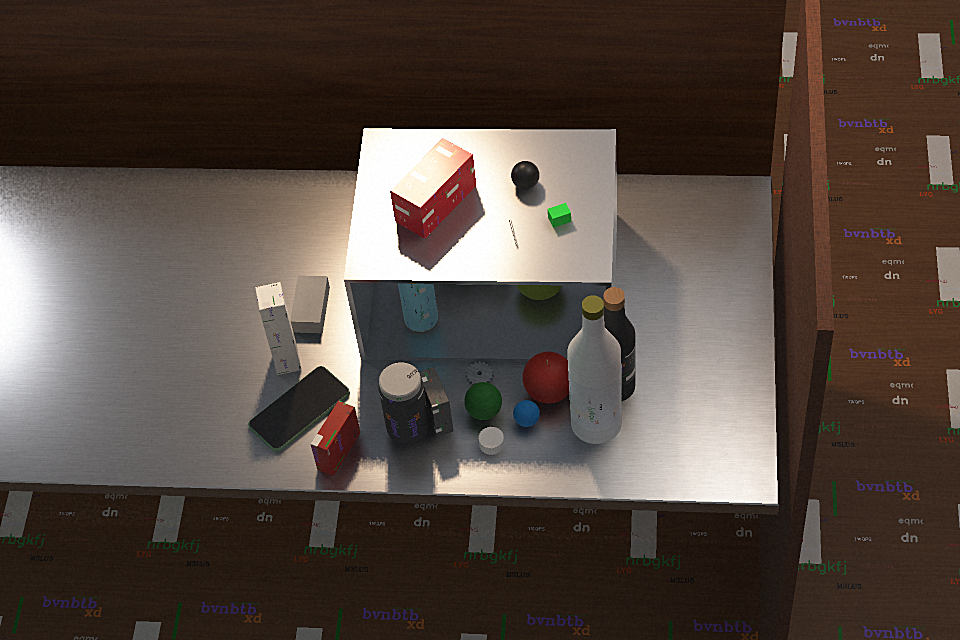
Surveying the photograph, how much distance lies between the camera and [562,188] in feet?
9.158

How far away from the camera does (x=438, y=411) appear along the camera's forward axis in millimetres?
2743

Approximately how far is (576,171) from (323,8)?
529 millimetres

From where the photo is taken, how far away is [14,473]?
280.9cm

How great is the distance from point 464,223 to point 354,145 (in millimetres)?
584

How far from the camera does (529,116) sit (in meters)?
3.193

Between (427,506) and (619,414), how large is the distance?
976 millimetres

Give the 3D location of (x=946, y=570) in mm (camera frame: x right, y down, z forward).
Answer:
(872, 468, 3487)

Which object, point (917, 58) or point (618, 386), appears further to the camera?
point (917, 58)

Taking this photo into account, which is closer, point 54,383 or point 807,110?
point 807,110

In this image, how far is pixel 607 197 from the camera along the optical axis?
9.106 feet

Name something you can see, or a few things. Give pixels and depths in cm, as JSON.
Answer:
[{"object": "box", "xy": [335, 438], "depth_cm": 272.4}]

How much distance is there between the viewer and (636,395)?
9.237ft

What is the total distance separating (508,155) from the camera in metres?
2.836

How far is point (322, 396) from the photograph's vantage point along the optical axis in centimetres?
284.3

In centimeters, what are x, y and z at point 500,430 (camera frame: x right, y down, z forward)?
(3.0, 16.4, 277.3)

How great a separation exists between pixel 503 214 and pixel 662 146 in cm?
55.8

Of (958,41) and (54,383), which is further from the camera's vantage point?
(958,41)
